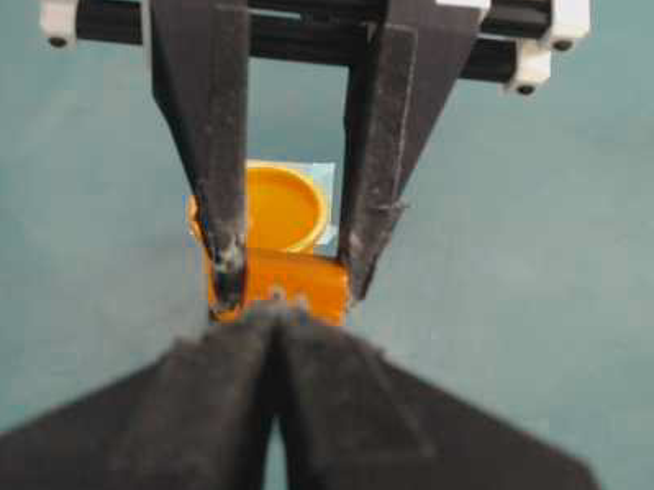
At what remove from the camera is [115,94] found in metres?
0.369

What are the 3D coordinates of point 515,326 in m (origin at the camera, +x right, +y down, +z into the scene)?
(0.055, 0.024, 0.309)

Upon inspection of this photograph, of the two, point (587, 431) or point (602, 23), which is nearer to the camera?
point (587, 431)

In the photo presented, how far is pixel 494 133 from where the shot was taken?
365mm

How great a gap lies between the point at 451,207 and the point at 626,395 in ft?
0.272

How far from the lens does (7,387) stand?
0.916 feet

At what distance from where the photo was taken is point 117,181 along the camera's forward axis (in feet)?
1.109

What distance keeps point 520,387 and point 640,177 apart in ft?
0.330

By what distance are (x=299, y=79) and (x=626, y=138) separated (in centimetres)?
11.5

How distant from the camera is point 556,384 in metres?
0.296

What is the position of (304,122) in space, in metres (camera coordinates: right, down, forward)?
(-0.008, -0.042, 0.357)

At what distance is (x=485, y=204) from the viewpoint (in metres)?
0.342

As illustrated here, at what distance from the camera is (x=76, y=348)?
290mm

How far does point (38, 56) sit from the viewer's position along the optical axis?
378 mm

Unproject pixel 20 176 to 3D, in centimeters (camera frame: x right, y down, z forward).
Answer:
(-10.0, -2.2, 33.5)

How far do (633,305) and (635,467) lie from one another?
5.7cm

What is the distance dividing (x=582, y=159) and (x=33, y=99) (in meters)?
0.190

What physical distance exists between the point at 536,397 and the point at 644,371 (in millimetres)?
34

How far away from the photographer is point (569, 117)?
1.222ft
